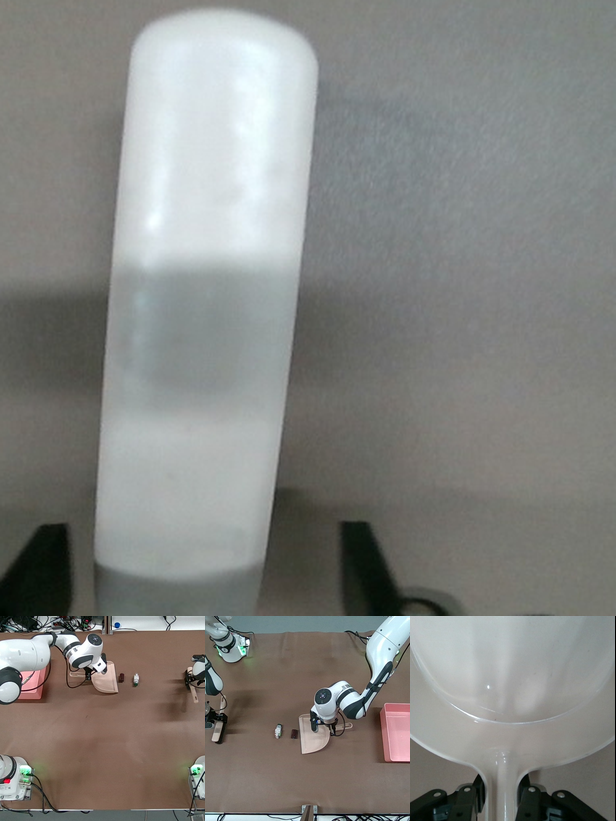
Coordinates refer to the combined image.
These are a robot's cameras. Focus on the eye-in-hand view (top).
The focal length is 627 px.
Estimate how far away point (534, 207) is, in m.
0.165
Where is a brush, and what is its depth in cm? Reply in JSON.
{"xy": [202, 365], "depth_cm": 12.5}
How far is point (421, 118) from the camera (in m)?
0.164
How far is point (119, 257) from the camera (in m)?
0.128
